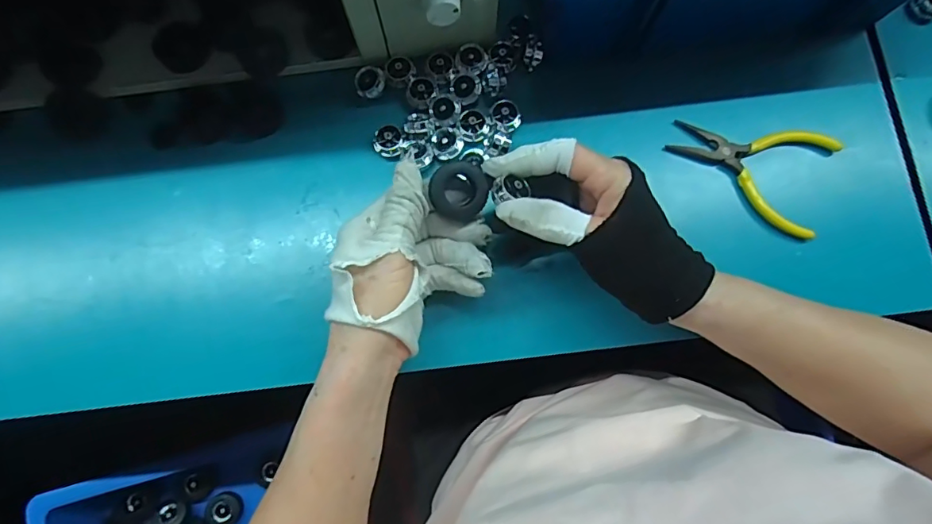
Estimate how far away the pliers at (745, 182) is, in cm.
38.4
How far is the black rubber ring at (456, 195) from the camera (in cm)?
33.6
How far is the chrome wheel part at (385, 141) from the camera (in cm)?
38.6
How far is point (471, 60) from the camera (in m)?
0.39
